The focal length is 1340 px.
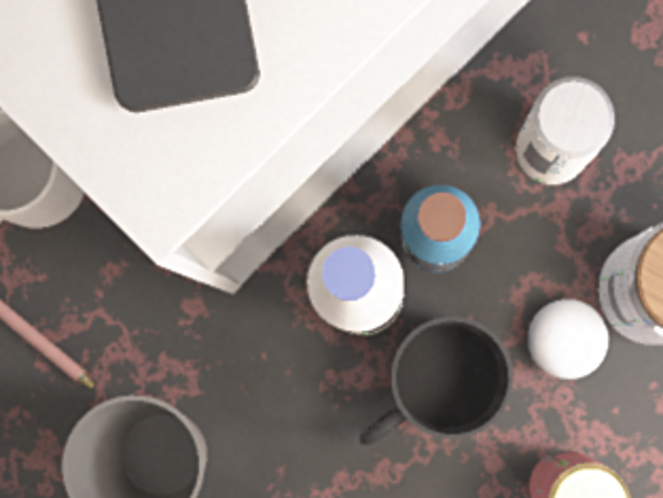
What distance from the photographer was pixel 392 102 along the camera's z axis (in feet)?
3.238

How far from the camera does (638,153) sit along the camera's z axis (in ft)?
3.224

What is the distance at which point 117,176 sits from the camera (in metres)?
0.698

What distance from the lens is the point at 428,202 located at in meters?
0.840

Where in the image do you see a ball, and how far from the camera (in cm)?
(568, 340), 91.8 cm

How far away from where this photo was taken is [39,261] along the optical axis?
3.281ft

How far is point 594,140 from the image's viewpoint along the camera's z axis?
0.851 m

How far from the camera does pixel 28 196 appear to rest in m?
1.000
